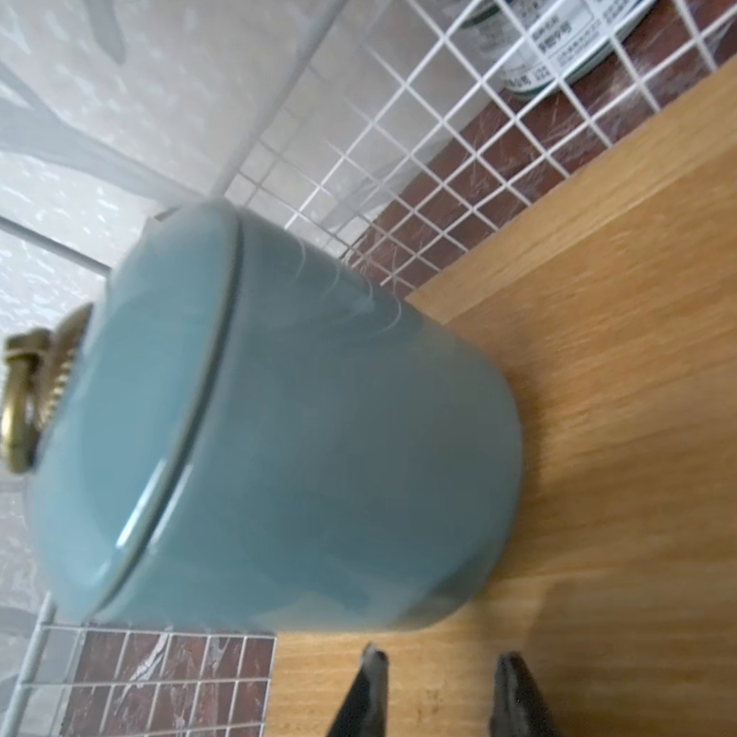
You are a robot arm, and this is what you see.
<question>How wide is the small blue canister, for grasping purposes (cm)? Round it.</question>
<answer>7</answer>
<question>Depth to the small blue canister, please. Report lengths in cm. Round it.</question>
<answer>7</answer>
